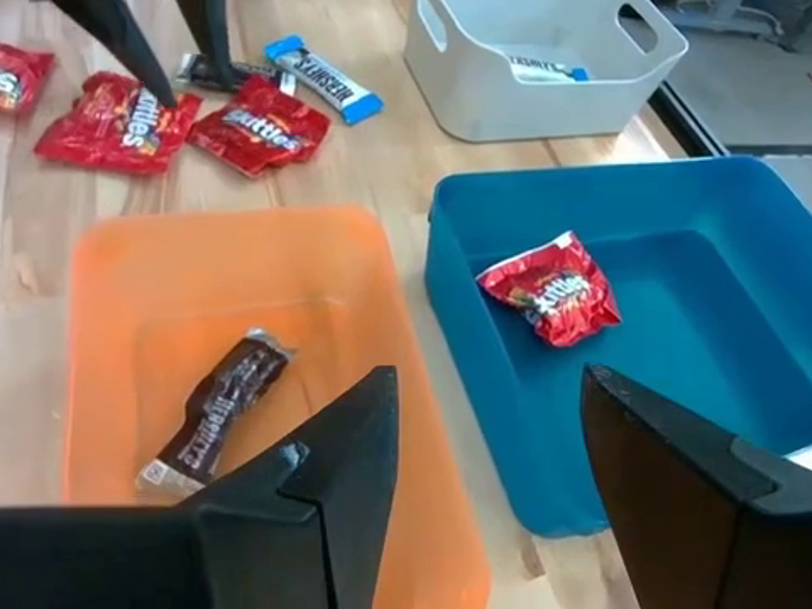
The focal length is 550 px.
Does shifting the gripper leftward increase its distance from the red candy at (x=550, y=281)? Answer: Yep.
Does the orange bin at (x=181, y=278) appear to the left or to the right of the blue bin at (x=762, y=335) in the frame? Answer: left
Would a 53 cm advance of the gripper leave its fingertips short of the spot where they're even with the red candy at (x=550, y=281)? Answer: Nope.
